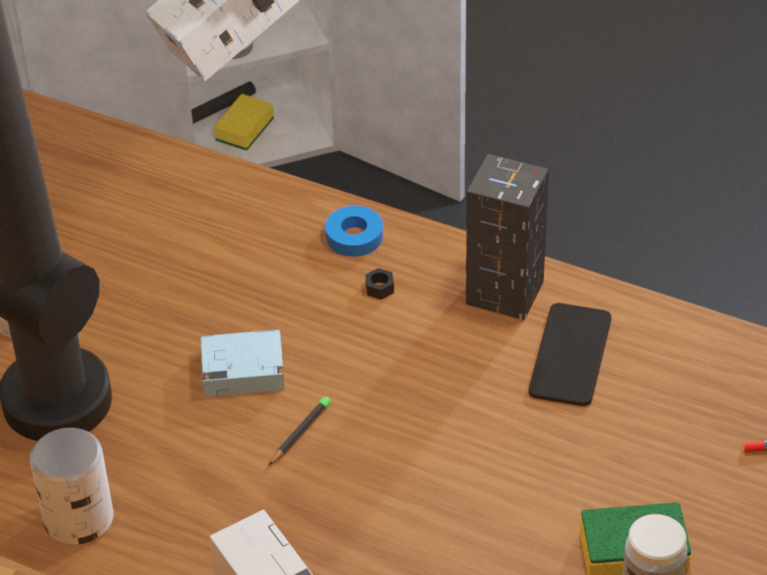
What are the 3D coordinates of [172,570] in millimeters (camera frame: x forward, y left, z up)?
(2154, 220, -294)

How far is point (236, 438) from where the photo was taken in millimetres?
2281

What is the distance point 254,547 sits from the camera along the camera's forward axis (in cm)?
208.6

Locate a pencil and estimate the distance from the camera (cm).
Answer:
(300,429), 227.5 cm

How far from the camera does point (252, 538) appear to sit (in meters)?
2.094

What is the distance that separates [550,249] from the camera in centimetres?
345.1

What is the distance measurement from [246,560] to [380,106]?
1.544m

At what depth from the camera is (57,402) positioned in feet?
7.448

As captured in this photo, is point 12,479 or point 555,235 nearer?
point 12,479

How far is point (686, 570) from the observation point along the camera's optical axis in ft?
6.992

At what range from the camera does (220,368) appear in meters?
2.318

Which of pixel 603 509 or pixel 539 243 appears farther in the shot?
pixel 539 243

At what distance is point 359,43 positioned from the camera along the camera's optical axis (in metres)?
3.433

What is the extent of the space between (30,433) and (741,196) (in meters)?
1.637

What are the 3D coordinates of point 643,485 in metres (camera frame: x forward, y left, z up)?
(2.222, -0.279, -0.212)

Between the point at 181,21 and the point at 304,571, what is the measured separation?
60.9 centimetres

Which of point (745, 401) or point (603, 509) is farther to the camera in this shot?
point (745, 401)

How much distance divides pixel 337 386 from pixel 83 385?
28.3 centimetres
